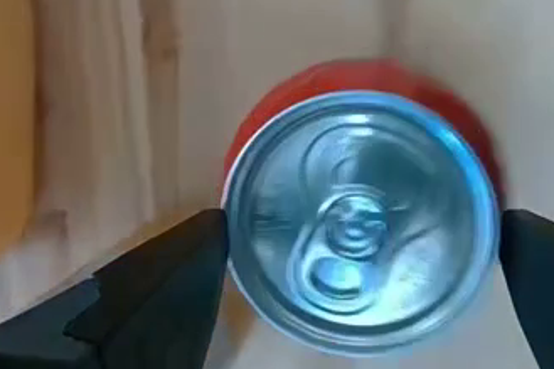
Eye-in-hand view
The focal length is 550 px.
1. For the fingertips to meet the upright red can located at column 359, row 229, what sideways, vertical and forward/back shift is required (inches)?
0.1 inches to the left, 0.1 inches up, 0.1 inches back
